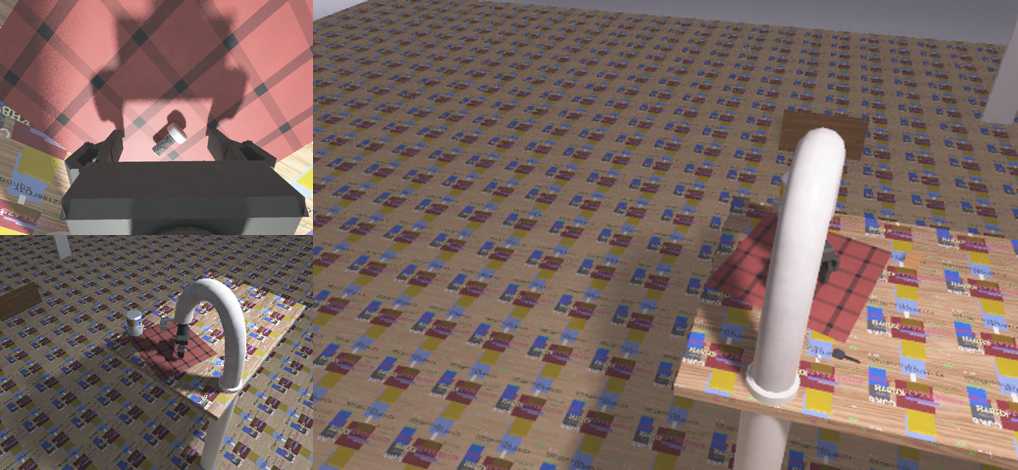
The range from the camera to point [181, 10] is 0.121 meters.
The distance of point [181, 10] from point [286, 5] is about 0.089 meters.
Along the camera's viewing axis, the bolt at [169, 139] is 0.147 meters out.
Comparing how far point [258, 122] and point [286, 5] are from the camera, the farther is point [258, 122].
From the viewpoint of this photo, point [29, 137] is 0.163 meters away.
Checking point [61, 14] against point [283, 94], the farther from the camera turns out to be point [283, 94].
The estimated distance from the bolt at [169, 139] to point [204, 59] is 0.085 meters.
